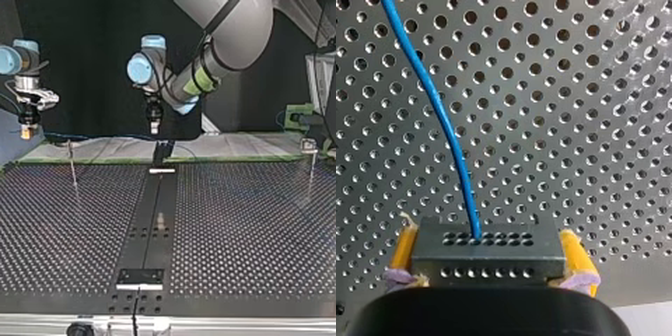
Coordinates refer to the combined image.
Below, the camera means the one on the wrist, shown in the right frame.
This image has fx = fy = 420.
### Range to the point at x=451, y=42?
0.282 meters

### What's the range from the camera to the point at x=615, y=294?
0.421 meters

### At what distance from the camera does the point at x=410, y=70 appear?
0.292 meters

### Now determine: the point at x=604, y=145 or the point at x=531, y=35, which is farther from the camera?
the point at x=604, y=145

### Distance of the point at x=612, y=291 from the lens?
0.419 meters

